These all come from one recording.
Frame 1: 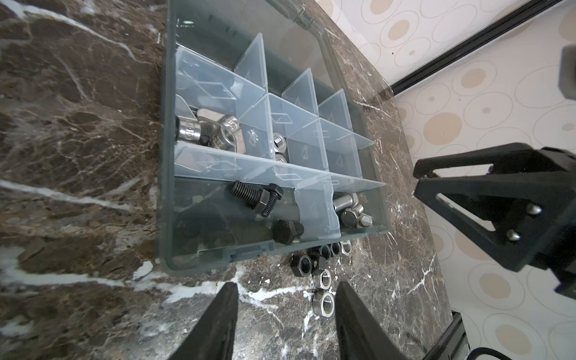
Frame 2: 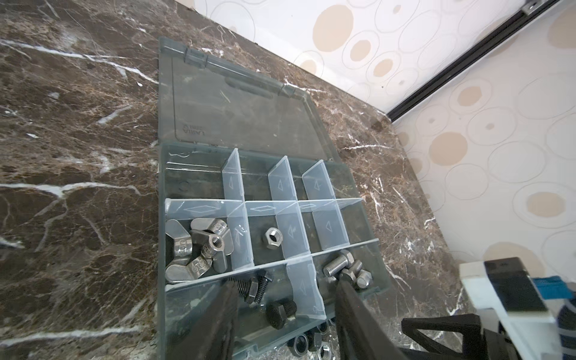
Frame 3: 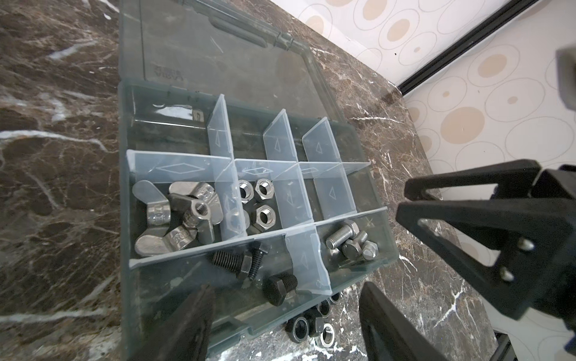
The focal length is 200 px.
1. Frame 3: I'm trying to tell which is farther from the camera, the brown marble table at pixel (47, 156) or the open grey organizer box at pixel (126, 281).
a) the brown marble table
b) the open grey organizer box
a
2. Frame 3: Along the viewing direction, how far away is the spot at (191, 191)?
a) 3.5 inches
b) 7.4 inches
b
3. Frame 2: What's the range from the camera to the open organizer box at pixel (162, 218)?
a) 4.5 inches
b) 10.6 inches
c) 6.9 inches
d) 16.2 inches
c
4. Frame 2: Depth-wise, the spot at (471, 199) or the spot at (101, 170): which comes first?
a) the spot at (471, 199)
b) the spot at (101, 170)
b
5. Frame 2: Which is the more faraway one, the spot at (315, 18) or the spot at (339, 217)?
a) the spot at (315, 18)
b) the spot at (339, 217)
a
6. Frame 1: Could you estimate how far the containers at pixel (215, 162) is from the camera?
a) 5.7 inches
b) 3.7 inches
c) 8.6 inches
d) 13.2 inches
a
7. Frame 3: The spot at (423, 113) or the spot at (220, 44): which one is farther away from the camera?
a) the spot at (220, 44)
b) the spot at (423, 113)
b
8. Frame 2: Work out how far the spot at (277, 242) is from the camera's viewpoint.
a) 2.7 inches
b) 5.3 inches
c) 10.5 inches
c
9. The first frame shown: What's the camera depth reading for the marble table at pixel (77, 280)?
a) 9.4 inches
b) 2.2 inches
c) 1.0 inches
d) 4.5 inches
d
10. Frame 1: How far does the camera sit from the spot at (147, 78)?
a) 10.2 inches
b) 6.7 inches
b
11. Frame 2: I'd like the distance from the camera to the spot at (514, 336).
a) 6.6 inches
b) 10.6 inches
a
